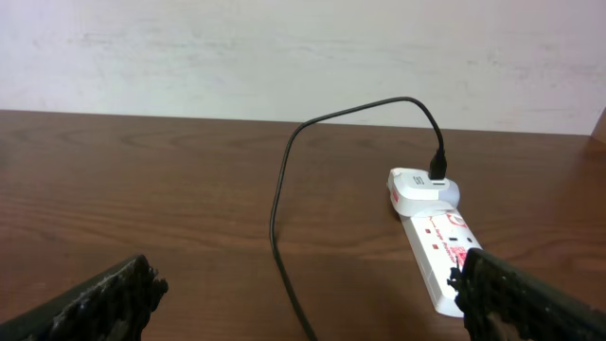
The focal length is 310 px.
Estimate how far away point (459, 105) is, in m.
0.60
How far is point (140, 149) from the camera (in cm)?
51.3
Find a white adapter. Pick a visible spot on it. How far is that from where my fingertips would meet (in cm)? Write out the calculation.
Where the fingertips would meet: at (299, 282), depth ~ 9.5 cm
White adapter: at (423, 197), depth ~ 32.8 cm
Ahead = object depth - fingertip depth = 32.8 - 9.5 = 23.3 cm
Right of the fingertips ~ 13.2 cm
Down from the fingertips ~ -0.4 cm
Total distance = sqrt(ahead**2 + right**2 + down**2) = sqrt(23.3**2 + 13.2**2 + (-0.4)**2) = 26.8 cm
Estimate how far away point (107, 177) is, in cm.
43.8
